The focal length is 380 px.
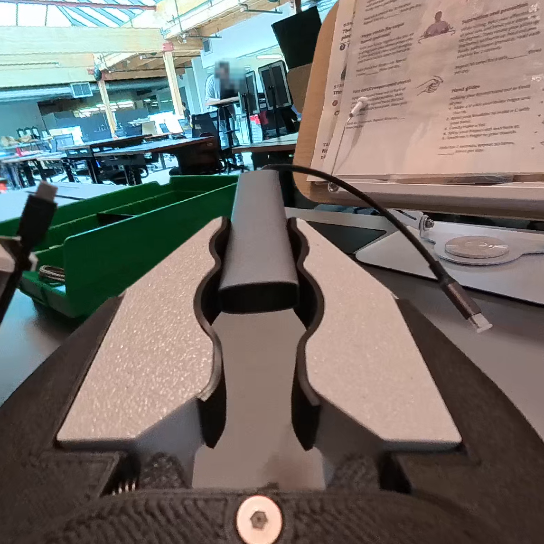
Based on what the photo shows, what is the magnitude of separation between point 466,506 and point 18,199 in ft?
5.19

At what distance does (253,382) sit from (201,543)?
0.24 metres

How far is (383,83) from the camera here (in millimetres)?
366

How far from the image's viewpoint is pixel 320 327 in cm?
8.6

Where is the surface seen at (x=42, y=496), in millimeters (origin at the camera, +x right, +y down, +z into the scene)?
(-33, 32, 56)

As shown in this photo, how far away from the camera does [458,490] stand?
0.06m

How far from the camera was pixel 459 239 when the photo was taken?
17.95 inches

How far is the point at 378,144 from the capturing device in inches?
14.04

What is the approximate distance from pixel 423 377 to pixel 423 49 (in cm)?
36.4

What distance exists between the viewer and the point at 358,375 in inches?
2.98

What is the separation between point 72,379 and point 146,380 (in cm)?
1.4

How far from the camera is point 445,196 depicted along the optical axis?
11.88 inches

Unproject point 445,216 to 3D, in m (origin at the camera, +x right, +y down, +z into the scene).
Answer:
(0.329, -0.107, 0.733)

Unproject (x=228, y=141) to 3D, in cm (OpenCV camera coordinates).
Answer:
(-56.2, -170.3, 485.5)

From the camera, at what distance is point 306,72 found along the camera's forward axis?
192.3 cm

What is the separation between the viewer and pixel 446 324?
0.32 m
